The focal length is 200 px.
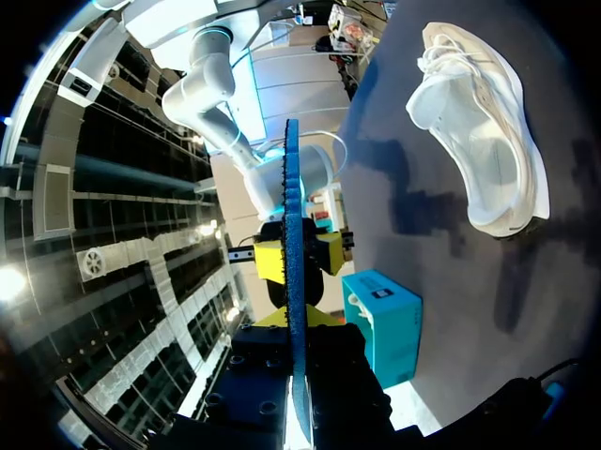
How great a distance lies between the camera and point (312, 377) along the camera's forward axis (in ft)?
0.199

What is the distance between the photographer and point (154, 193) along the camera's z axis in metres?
3.798

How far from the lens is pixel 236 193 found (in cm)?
220.8

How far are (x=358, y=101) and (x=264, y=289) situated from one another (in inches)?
100.25

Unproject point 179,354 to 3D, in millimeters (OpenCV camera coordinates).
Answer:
(-2901, 3059, 3474)

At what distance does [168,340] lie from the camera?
324.3 cm

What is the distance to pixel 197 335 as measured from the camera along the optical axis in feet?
14.347

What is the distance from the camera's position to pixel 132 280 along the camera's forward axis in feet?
9.435

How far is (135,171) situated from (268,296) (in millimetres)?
3635

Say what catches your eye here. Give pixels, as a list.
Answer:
- white shoe (484, 141)

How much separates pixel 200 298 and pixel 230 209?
381.0 centimetres

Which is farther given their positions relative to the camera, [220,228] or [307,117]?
[220,228]

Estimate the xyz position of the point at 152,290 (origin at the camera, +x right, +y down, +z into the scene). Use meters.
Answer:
(-3.256, 1.352, 3.393)

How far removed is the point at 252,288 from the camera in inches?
104.22

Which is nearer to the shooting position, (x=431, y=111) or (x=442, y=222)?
(x=431, y=111)

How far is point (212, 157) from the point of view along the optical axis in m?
2.054

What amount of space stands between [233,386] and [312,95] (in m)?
2.638

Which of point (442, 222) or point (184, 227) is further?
point (184, 227)
